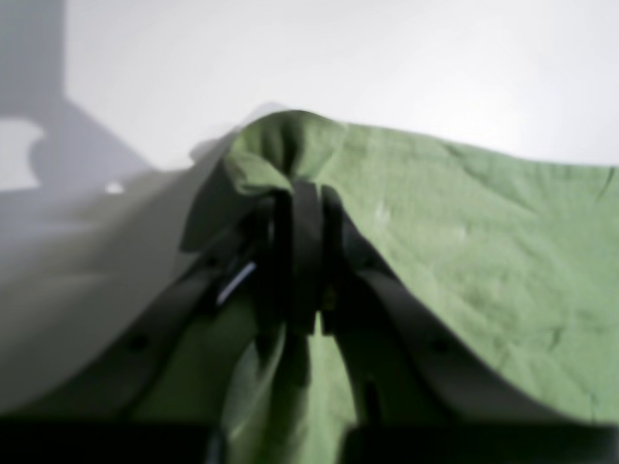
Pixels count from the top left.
can see the green fabric = Yes
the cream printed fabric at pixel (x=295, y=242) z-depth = No cream printed fabric visible
